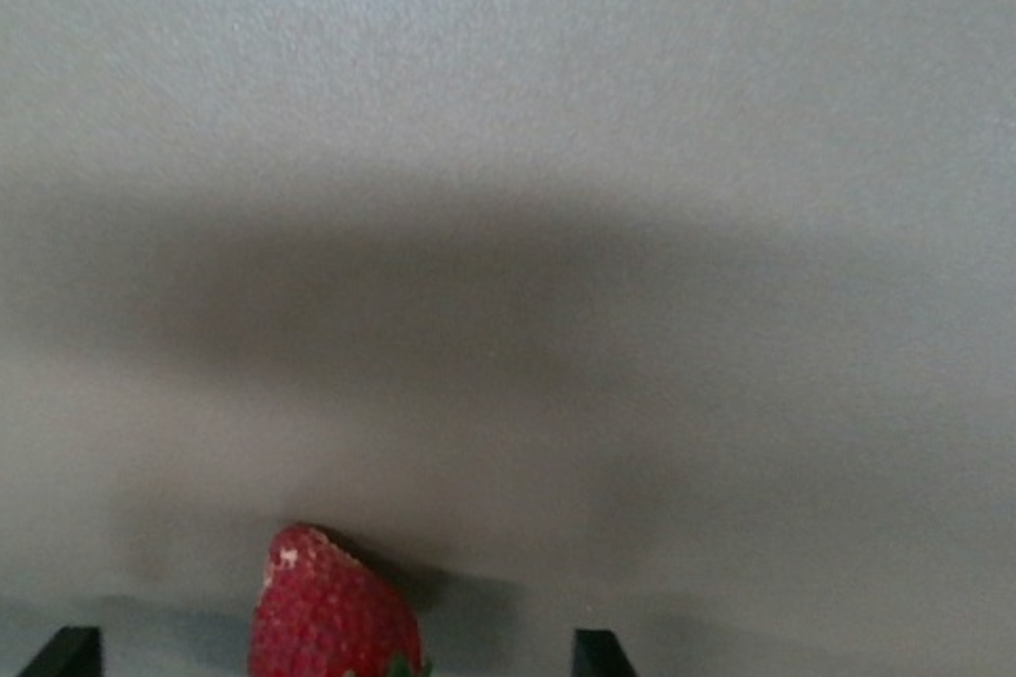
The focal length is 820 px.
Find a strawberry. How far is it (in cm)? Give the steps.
Position in the image: (338, 667)
Endpoints: (254, 636), (418, 636)
Apparent size = 418 − 254 = 164 px
Physical size ≈ 2.8 cm
Distance from the camera = focal length × physical size / apparent size = 820 × 2.8 / 164 = 14.0 cm
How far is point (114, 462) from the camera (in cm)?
15.2
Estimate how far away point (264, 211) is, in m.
0.14
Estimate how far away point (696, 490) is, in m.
0.15
